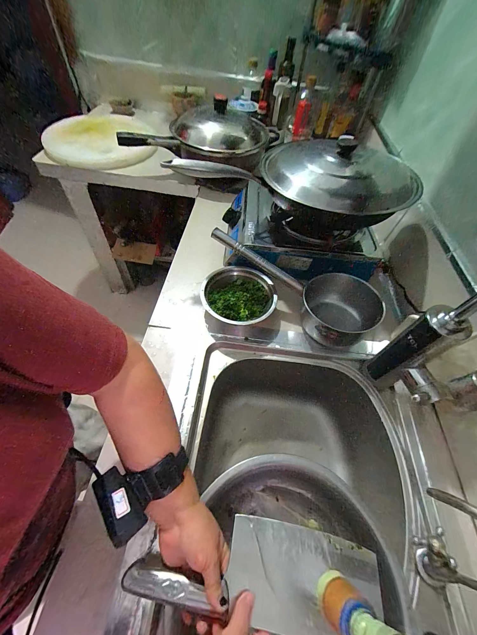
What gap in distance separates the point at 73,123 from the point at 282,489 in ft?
5.12

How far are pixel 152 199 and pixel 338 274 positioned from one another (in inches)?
32.84

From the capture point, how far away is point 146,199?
3.373 ft

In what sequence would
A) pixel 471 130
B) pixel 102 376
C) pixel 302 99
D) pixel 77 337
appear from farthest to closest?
pixel 302 99
pixel 471 130
pixel 102 376
pixel 77 337

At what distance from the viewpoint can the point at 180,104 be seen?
112.8 cm

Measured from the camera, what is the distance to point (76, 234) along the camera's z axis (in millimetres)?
1253

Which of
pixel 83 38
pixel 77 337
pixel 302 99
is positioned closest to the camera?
pixel 77 337

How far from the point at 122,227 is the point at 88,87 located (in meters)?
0.68

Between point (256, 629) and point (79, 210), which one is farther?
point (79, 210)

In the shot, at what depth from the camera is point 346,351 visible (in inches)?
21.57

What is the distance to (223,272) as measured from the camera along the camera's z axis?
0.60 meters

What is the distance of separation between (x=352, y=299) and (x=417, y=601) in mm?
494

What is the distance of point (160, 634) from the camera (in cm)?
30.0

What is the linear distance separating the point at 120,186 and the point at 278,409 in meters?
0.98

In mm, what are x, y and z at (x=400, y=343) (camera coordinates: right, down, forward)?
(266, 44, 410)

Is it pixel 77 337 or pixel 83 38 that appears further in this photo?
pixel 83 38

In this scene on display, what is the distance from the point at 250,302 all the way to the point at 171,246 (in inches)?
31.23

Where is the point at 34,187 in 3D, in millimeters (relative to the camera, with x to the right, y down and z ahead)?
(-872, -556, 1066)

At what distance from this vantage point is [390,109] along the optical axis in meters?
0.83

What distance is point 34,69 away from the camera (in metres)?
1.08

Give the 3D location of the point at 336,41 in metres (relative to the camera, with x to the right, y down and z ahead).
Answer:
(0.286, -0.806, 0.729)

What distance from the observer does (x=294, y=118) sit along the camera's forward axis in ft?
3.12

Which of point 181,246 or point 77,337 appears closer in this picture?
point 77,337
